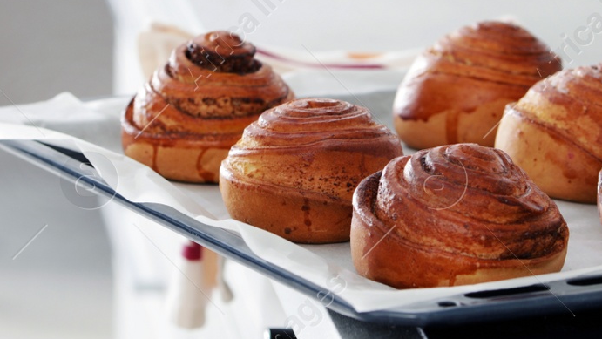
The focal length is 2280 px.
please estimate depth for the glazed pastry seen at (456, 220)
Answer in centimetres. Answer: 102.8 cm
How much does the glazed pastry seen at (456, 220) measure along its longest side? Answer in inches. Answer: 3.8 in
